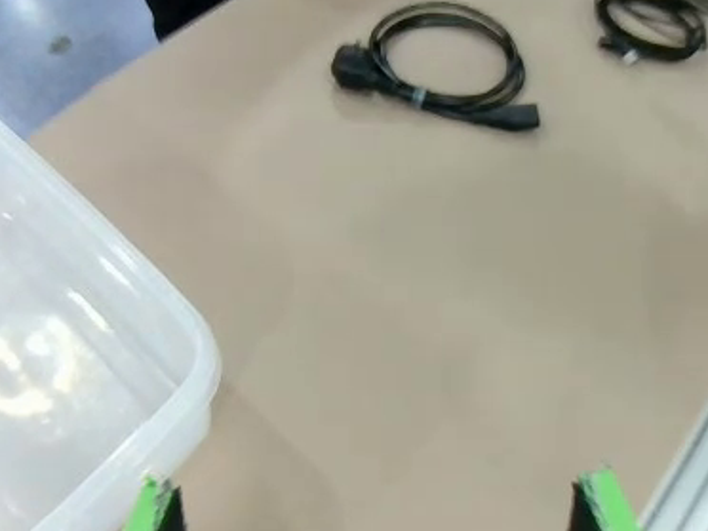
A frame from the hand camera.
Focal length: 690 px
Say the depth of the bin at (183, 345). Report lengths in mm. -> 386 millimetres
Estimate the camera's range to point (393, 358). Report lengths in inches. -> 19.0 inches
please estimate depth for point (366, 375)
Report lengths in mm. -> 475 millimetres
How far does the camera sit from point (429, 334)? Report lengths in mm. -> 493 millimetres
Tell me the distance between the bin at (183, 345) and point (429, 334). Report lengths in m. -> 0.186 metres
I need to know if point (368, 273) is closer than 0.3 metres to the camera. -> nope
